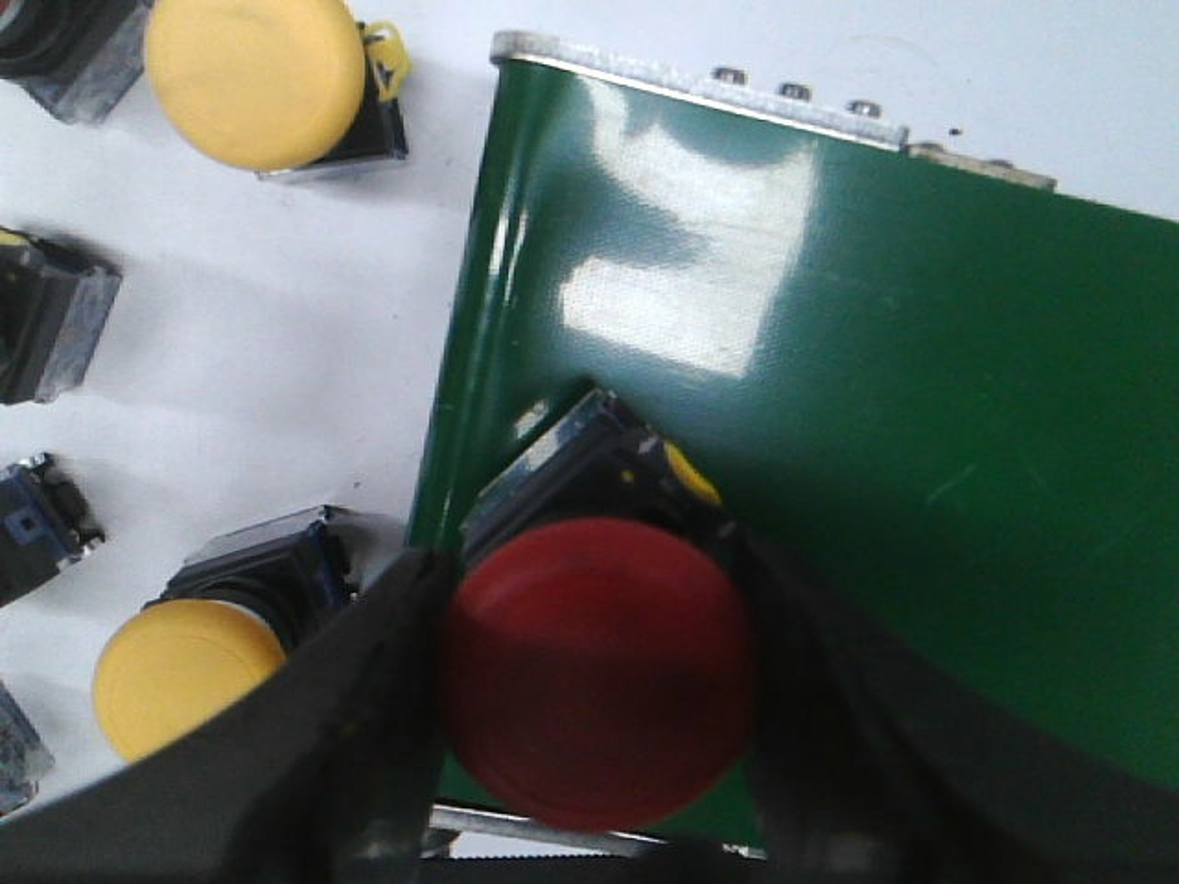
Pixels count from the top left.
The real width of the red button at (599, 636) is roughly 3.9 centimetres.
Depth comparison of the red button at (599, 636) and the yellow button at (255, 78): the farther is the yellow button.
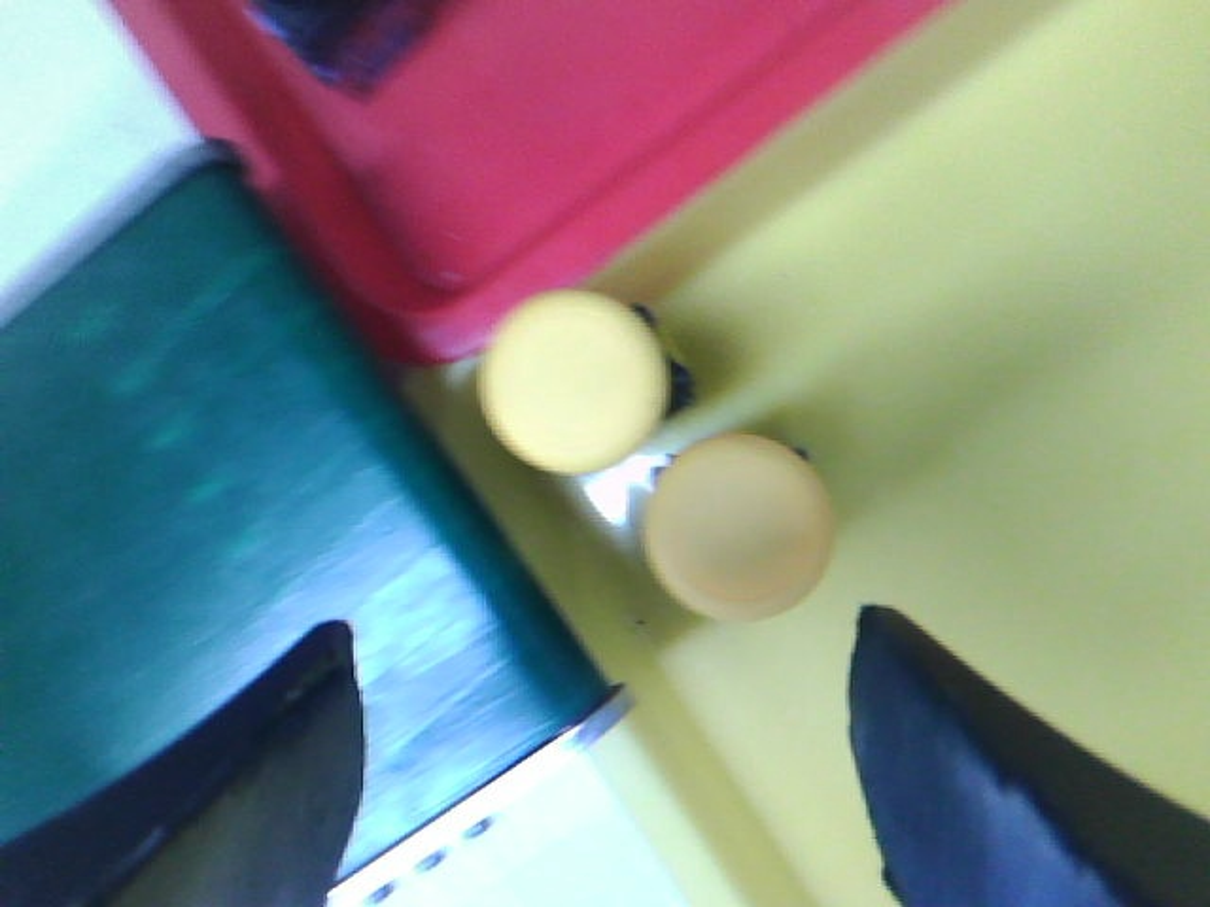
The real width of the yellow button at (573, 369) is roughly 3.9 centimetres.
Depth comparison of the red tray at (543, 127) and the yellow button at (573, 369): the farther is the red tray.
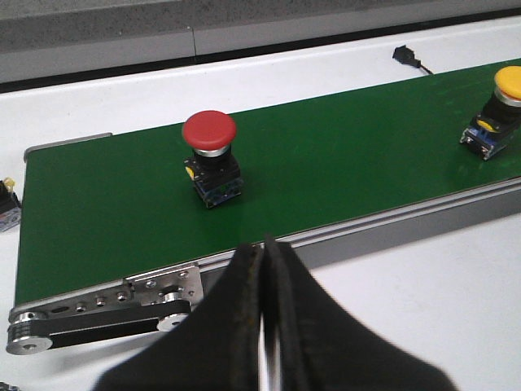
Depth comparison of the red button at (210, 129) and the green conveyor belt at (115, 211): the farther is the green conveyor belt.
